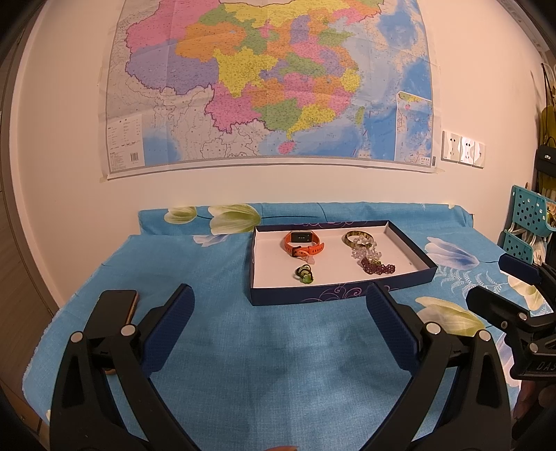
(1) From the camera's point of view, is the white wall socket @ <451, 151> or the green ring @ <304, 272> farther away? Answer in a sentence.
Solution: I think the white wall socket.
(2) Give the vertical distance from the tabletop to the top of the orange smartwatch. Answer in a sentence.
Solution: Its top is 2.0 cm up.
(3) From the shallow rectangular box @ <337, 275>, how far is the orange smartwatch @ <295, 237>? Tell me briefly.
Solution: Roughly 12.2 cm in a straight line.
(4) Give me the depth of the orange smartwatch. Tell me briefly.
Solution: Roughly 41.2 cm from the viewpoint.
